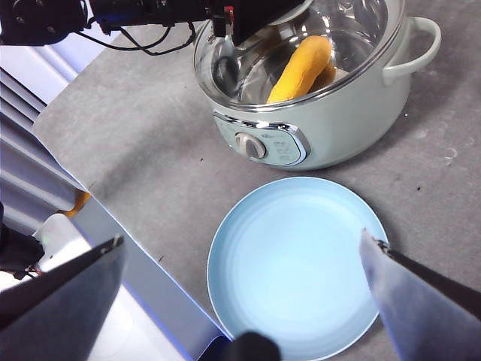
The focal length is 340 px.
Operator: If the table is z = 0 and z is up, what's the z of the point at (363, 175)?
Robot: About 0 millimetres.
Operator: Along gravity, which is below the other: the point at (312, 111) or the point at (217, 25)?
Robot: The point at (312, 111).
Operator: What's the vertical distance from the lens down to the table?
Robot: About 373 millimetres.
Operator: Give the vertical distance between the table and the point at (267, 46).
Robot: About 63 millimetres.
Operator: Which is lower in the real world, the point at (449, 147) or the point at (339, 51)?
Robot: The point at (449, 147).
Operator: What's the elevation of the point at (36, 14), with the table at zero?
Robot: About 277 millimetres.
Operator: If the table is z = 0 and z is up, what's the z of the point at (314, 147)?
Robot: About 72 millimetres.
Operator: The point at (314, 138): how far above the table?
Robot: About 86 millimetres.
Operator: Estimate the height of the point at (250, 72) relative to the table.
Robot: About 55 millimetres.
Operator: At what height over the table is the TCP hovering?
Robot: About 254 millimetres.
